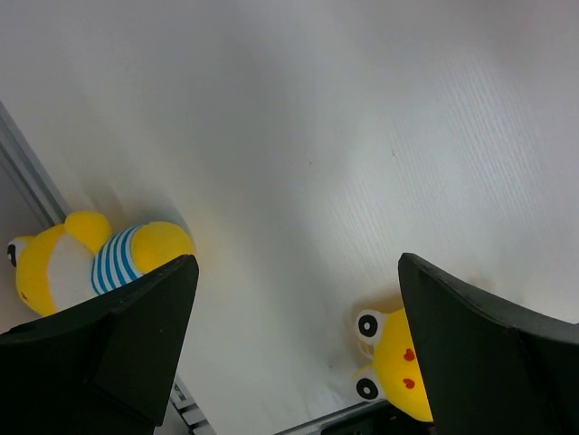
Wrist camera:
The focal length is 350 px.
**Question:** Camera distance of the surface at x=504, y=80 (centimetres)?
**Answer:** 34.3 cm

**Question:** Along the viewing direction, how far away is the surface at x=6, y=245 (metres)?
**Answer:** 0.392 m

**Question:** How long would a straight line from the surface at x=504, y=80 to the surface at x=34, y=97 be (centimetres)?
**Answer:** 48.3 cm

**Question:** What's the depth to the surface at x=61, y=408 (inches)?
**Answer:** 2.7 in

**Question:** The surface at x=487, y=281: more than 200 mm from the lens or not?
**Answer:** Yep

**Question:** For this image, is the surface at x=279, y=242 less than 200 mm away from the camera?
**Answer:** Nope

